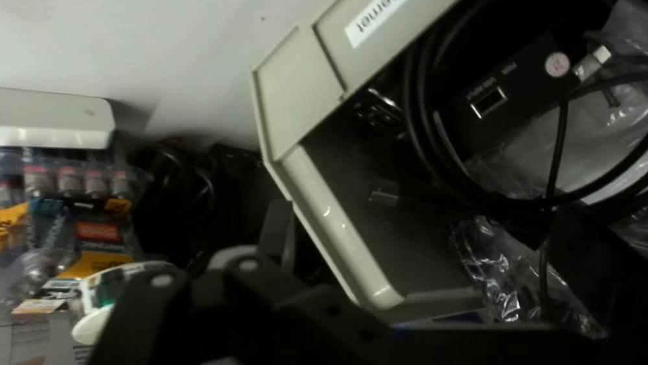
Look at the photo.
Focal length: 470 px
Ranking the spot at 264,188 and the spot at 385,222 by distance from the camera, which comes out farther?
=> spot at 264,188
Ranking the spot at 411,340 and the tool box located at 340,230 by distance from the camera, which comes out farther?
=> tool box located at 340,230
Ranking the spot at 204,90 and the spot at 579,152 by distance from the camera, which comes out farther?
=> spot at 204,90
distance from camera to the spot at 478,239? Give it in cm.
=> 28.5
